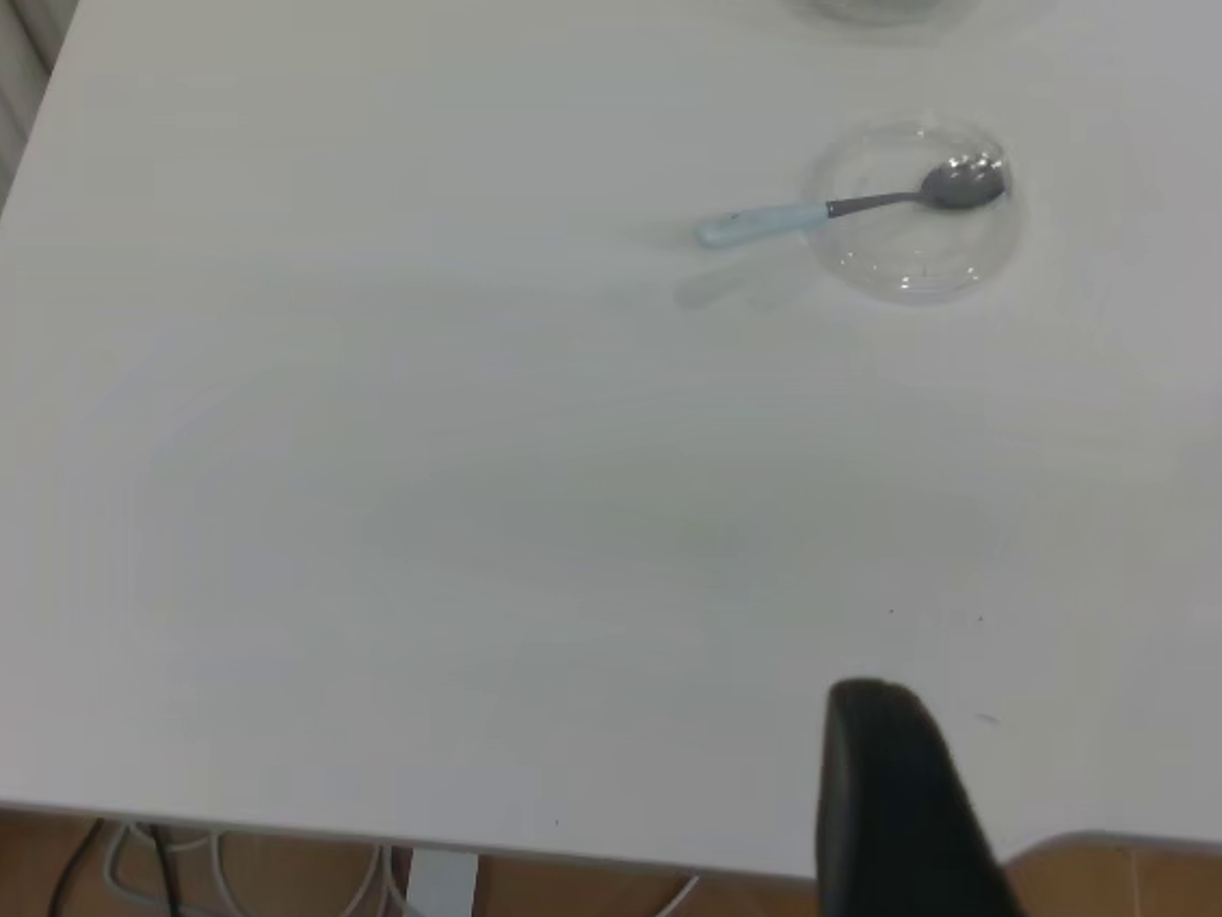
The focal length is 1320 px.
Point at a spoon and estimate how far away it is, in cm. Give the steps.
Position in the image: (970, 182)
Edge pixels: (696, 228), (1004, 177)
Size in the image = √((1004 − 696)² + (228 − 177)²) = 312 px
Actual size ≈ 12.9 cm
Depth = focal length × actual size ÷ size in the image = 1320 × 12.9 ÷ 312 = 54.6 cm
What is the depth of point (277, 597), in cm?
49.2
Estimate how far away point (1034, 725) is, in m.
0.463
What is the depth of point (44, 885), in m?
1.329
